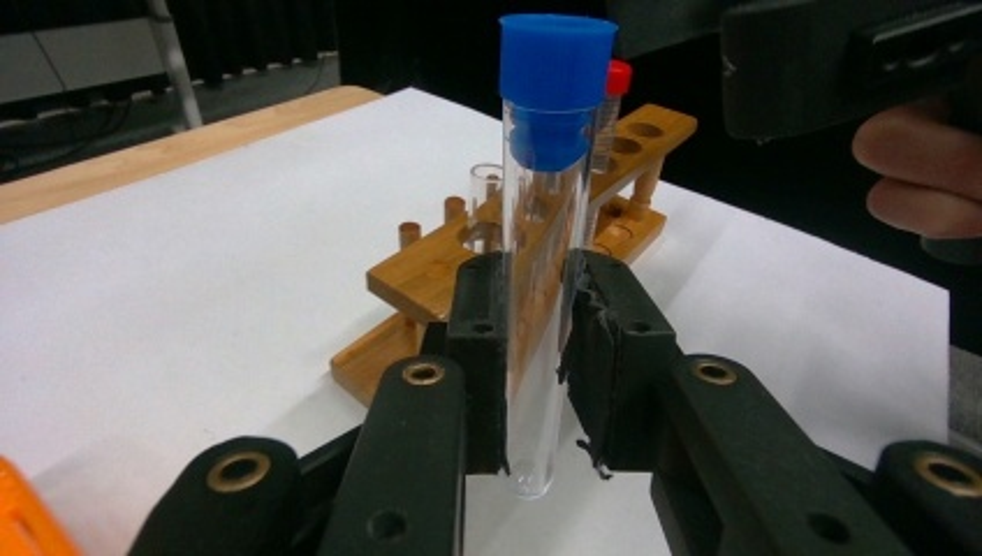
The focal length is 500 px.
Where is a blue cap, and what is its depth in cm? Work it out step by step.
Pixel: (557, 47)
Opposite edges: (501, 62), (607, 62)
Apparent size = 607 - 501 = 106 px
Actual size ≈ 1.2 cm
Depth = focal length * actual size / apparent size = 500 * 1.2 / 106 = 5.7 cm
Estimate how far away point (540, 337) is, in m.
0.085
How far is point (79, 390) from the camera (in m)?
0.225
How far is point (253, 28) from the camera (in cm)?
203.5
